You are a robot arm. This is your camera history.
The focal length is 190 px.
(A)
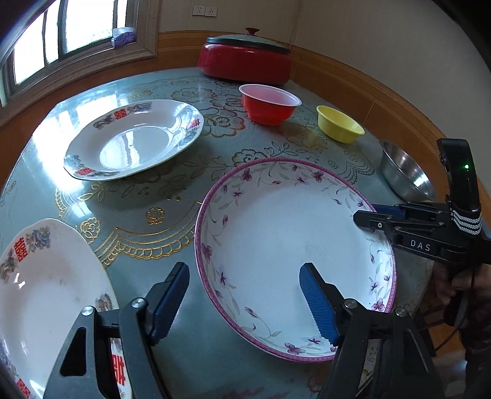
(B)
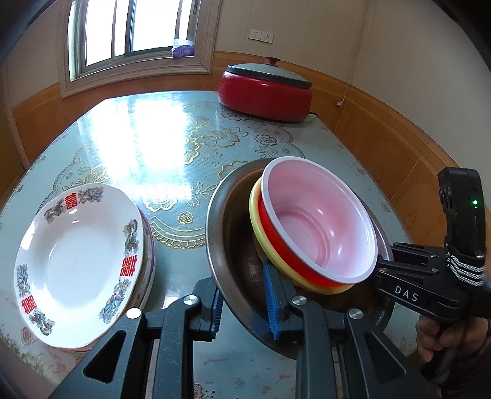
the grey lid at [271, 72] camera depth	43.2 cm.
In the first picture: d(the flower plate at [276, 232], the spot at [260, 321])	8.4 cm.
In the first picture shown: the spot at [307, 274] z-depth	10.8 cm.
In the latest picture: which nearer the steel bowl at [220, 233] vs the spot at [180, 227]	The steel bowl at [220, 233].
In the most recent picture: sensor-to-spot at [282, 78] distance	43.2 cm.
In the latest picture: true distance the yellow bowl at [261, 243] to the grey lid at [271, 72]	54.2 cm.
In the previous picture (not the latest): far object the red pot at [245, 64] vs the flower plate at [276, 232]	The red pot.
